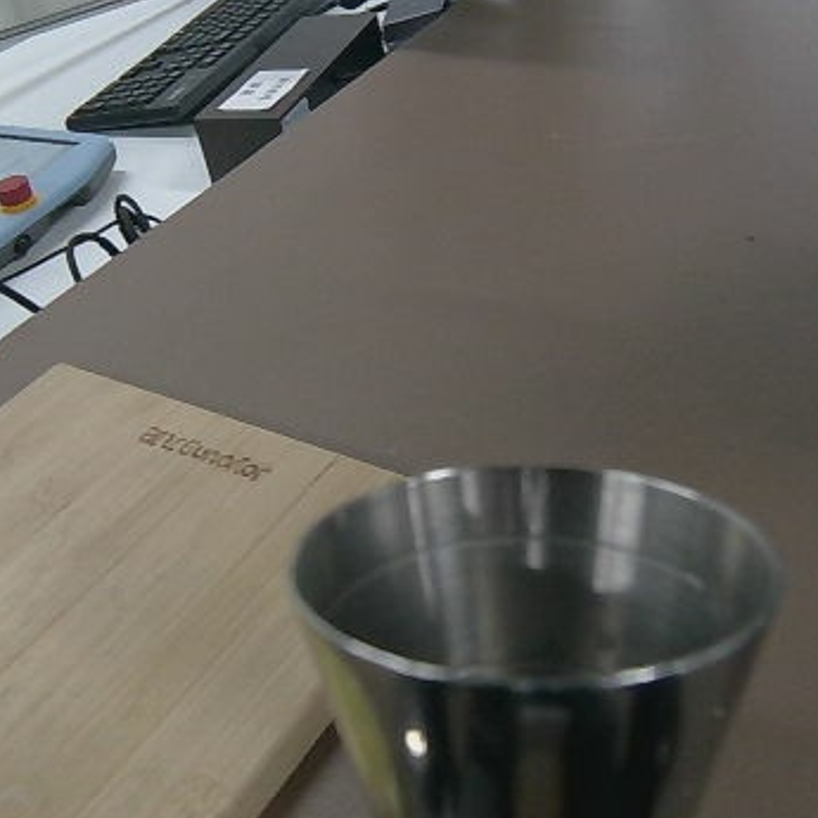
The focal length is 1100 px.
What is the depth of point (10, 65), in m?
1.28
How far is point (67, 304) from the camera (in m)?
0.61
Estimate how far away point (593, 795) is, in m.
0.12
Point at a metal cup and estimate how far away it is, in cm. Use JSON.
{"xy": [534, 636], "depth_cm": 15.6}
